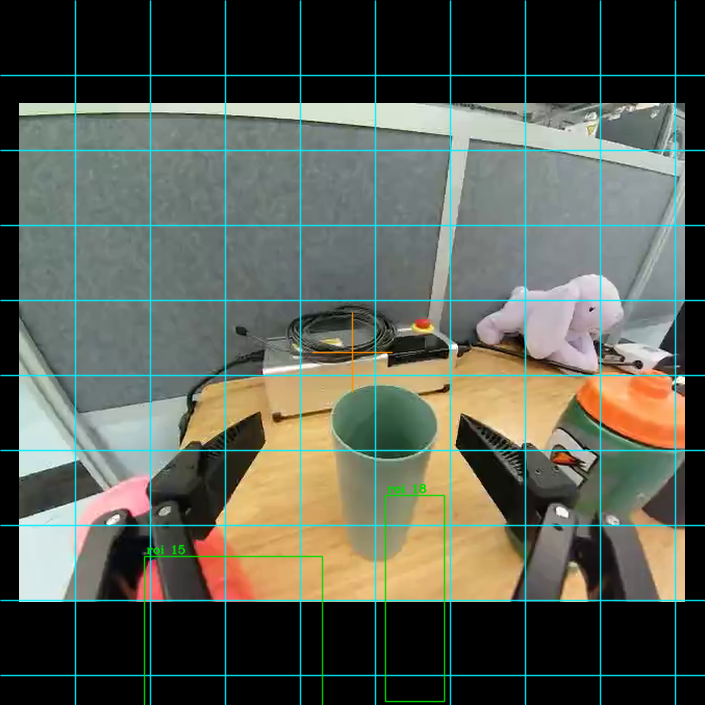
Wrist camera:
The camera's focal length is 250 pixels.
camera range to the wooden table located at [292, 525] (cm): 29.2
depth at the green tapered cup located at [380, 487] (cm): 18.5
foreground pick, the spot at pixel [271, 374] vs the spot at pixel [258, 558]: spot at pixel [258, 558]
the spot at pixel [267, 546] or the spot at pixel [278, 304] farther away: spot at pixel [278, 304]
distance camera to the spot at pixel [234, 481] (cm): 14.1
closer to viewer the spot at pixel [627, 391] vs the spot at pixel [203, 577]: spot at pixel [203, 577]
